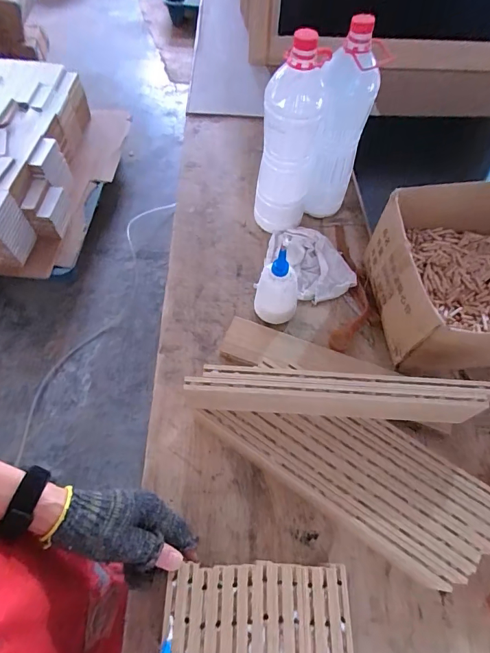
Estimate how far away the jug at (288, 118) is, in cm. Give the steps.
Opposite edges: (300, 28), (281, 231)
Actual span ~ 31.9 cm
Apparent span = sqrt((300 - 281)**2 + (231 - 28)**2) = 204 px
Focal length ~ 400 px
Depth = focal length * actual span / apparent span = 400 * 31.9 / 204 = 62.5 cm
